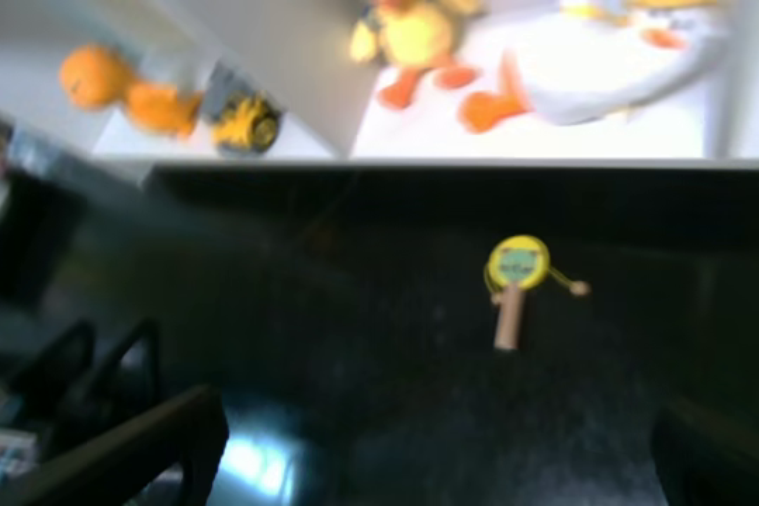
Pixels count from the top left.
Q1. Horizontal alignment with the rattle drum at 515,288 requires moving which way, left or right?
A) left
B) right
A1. B)

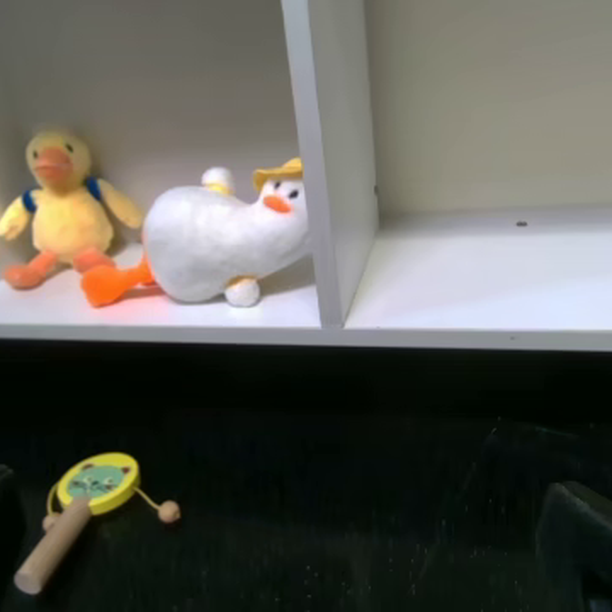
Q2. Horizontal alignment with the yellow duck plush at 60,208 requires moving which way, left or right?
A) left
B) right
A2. A)

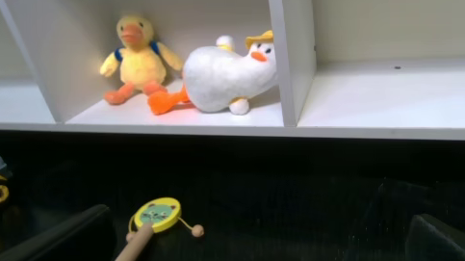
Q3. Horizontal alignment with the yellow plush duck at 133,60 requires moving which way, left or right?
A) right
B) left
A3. B)

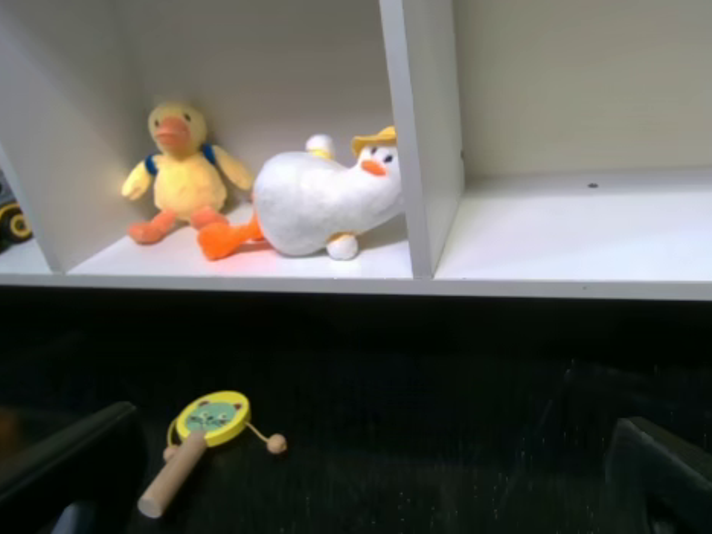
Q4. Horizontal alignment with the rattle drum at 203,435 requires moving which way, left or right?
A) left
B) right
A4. A)

